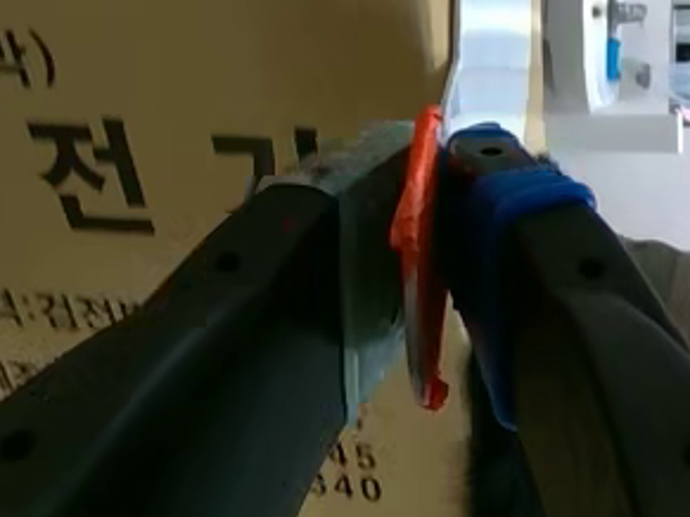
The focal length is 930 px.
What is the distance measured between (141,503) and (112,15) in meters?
0.071

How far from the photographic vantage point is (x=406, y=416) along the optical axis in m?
0.150

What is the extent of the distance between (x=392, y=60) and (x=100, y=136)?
4.4 cm

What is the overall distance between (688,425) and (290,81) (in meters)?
0.071

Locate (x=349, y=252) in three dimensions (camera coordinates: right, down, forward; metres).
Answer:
(0.001, -0.001, 0.100)

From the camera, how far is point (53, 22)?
0.411 feet

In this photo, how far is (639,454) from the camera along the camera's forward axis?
64 mm

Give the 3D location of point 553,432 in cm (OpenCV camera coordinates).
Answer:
(1.9, 1.6, 8.4)

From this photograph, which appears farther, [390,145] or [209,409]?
[390,145]

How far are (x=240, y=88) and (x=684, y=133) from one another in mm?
2334

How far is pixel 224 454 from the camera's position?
8.0 cm

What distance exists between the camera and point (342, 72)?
11.7cm

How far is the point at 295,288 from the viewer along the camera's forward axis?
89mm

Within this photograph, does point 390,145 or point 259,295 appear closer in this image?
point 259,295

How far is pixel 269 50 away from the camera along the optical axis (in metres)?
0.118

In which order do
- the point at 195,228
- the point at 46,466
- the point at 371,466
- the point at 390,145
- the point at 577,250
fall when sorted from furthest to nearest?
the point at 371,466
the point at 195,228
the point at 390,145
the point at 577,250
the point at 46,466

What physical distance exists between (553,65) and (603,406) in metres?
2.209

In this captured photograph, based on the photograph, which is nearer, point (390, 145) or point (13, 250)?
point (390, 145)

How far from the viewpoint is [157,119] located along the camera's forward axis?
12.9 centimetres

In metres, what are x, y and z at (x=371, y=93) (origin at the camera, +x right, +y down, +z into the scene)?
(0.003, -0.021, 0.118)

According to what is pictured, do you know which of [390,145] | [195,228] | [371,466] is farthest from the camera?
[371,466]

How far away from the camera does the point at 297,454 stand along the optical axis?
0.095 m

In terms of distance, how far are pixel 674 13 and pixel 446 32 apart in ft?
8.117
